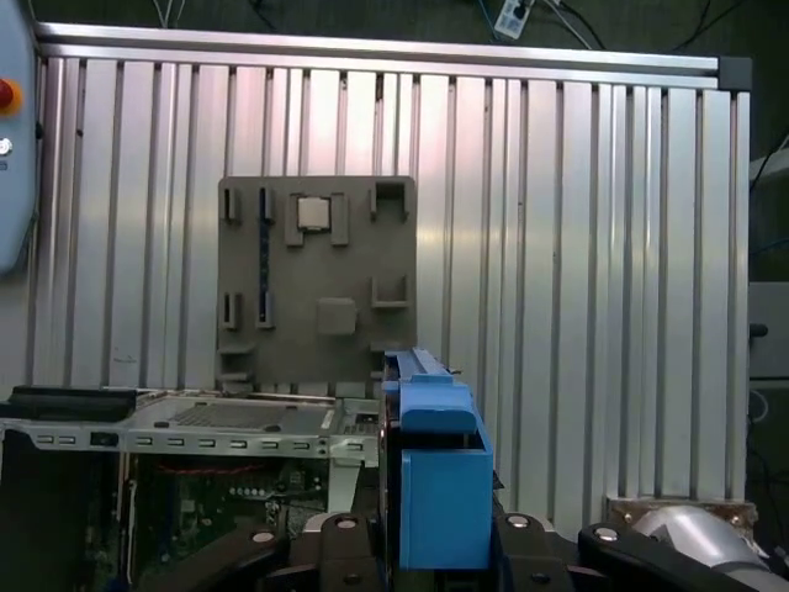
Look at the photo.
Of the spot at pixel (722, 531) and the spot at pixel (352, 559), the spot at pixel (722, 531) is lower.
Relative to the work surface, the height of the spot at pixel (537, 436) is 0.0 inches.
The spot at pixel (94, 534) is 0.8 inches above the work surface.
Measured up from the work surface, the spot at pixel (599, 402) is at 0.0 inches.
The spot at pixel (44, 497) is 3.8 inches above the work surface.
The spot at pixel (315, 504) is 0.9 inches above the work surface.
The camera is 20.7 inches above the work surface.
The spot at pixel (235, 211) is 0.9 inches above the work surface.
